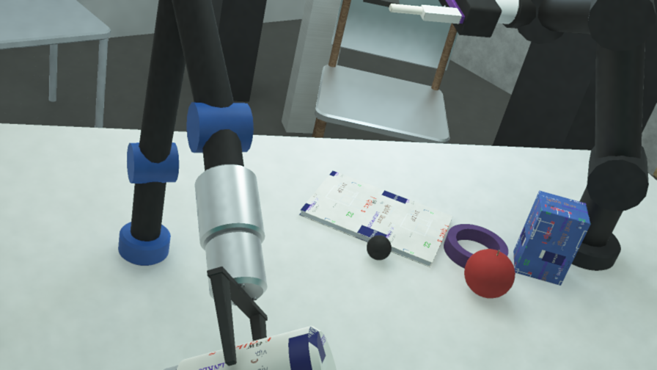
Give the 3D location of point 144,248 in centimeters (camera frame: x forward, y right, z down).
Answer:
(104.8, -25.6, 8.8)

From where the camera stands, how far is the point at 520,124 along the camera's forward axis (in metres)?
2.574

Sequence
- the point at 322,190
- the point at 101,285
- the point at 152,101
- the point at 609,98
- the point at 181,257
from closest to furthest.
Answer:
the point at 152,101 → the point at 101,285 → the point at 181,257 → the point at 609,98 → the point at 322,190

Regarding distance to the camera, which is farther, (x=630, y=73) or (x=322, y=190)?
(x=322, y=190)

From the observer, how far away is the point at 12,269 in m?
1.005

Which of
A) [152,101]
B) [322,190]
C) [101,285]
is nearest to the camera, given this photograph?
[152,101]

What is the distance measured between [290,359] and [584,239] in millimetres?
828

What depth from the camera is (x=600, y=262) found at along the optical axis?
1.290 metres

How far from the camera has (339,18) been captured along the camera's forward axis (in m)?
2.591

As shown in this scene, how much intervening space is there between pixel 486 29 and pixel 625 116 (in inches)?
10.63

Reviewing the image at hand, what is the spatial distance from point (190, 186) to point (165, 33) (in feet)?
1.431

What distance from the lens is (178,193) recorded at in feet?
4.054

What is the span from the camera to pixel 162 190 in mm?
1026

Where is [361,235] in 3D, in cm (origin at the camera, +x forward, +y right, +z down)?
(123.1, 5.5, 8.2)

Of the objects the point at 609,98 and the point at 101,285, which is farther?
the point at 609,98

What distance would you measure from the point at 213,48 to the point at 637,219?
3.382 ft

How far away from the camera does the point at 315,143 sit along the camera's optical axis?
4.849ft

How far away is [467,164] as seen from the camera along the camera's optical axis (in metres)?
1.538

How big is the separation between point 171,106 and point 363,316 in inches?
15.81

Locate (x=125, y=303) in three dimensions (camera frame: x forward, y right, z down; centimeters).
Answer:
(99.6, -27.0, 15.7)

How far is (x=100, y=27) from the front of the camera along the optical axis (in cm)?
254.2

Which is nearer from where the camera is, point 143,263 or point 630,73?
point 143,263

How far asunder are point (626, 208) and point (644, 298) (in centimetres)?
16.2
